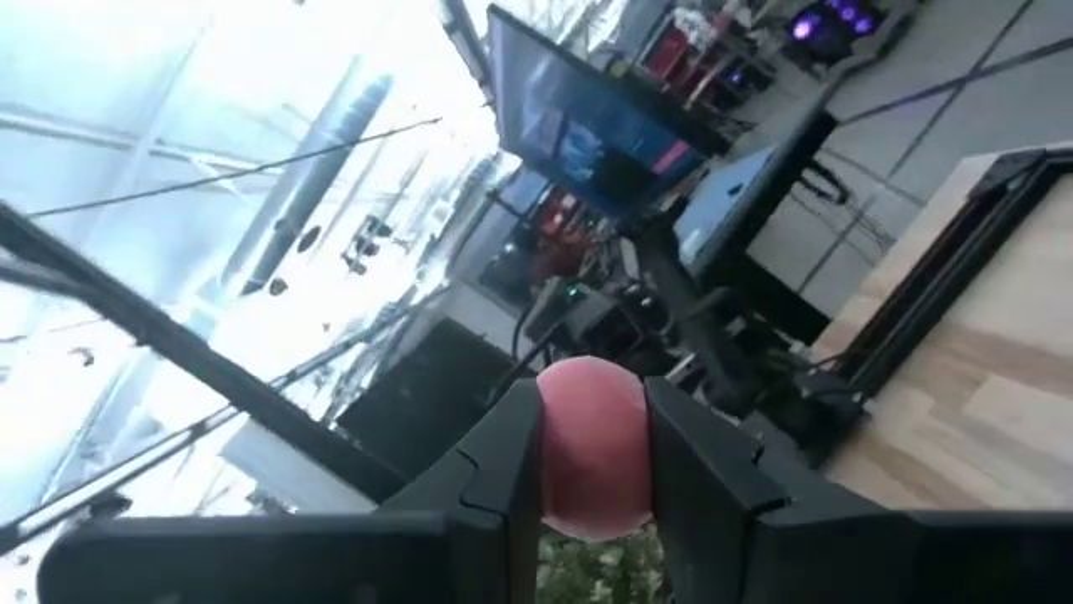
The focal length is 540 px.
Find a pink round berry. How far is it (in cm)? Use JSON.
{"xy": [590, 445], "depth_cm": 8.9}
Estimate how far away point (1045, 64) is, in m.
2.295
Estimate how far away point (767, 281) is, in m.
1.029
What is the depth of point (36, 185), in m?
2.368
